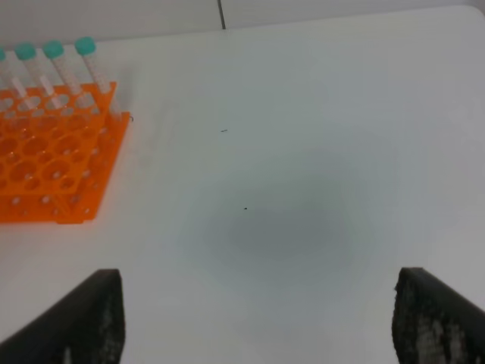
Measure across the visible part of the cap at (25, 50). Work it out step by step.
Real span ≈ 2.0 cm
Opposite edges: (16, 53), (35, 49)
Apparent span = √((35 - 16)² + (53 - 49)²) = 19 px
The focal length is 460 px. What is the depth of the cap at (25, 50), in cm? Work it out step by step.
Depth = focal length · real span / apparent span = 460 · 2.0 / 19 = 48.4 cm
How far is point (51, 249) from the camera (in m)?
0.468
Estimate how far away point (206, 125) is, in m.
0.562
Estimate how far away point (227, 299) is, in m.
0.404
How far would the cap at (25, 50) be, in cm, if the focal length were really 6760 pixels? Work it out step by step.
Depth = focal length · real span / apparent span = 6760 · 2.0 / 19 = 711.6 cm
